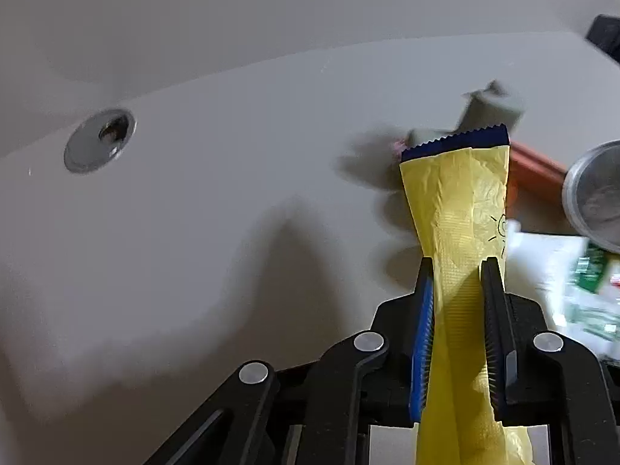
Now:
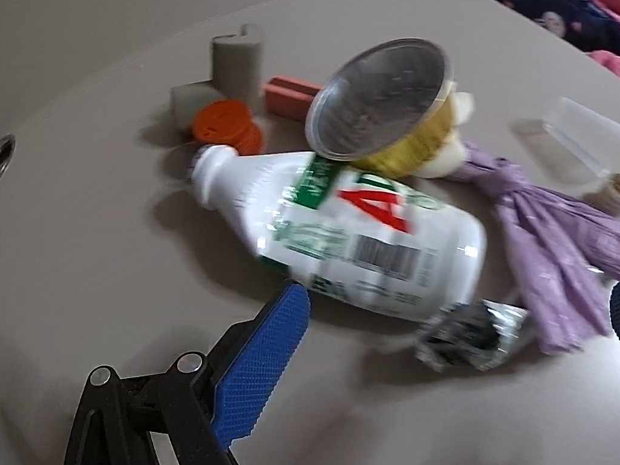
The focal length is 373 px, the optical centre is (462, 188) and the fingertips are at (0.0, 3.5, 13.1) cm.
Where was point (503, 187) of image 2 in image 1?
out of view
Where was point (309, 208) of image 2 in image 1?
[590, 292]
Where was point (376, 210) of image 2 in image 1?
out of view
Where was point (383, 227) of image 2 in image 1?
out of view
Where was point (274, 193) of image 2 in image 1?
[563, 277]
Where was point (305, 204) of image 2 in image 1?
[587, 288]
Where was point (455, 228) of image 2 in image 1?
out of view
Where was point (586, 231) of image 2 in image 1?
out of view
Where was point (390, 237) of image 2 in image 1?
out of view
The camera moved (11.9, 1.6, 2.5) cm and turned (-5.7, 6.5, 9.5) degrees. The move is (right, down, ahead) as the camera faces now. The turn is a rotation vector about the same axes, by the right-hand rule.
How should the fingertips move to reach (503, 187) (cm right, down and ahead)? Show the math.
In image 1: out of view, so can't triangulate
Estimated depth ≈ 20.9 cm
Right of the camera = (x - centre x) × depth / focal length = (503 - 462) × 20.9 / 373 = 2.3 cm
Down from the camera = (y - centre y) × depth / focal length = (187 - 188) × 20.9 / 373 = -0.1 cm
Offset = (right, down, depth) - fingertips = (2.3, -0.1, 20.9) - (0.0, 3.5, 13.1) = (2.3, -3.6, 7.8) cm
Between the fingers? no
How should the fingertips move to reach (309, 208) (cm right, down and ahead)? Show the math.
In image 1: (590, 292)
Lens distortion: too large to triangulate
Estimated depth ≈ 15.5 cm
Right of the camera ≈ -6.8 cm
Down from the camera ≈ 0.9 cm
Offset = (right, down, depth) - fingertips = (-6.8, 0.9, 15.5) - (0.0, 3.5, 13.1) = (-6.8, -2.6, 2.4) cm
Between the fingers? no
